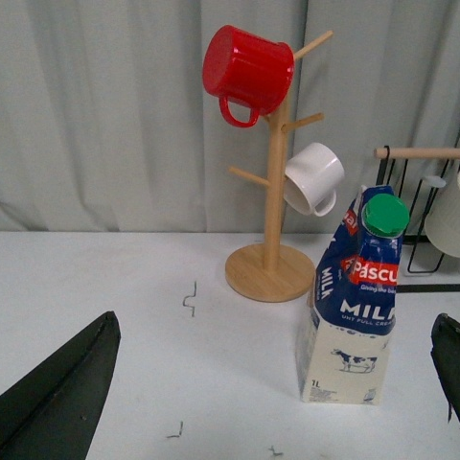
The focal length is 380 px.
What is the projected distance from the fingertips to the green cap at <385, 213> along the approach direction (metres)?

0.170 m

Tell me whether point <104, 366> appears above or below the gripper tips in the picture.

below

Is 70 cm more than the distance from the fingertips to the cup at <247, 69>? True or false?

true

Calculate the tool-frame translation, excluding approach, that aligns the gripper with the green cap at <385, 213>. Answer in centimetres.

right by 10.1 cm, down by 5.5 cm

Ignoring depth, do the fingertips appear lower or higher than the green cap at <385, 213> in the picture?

lower

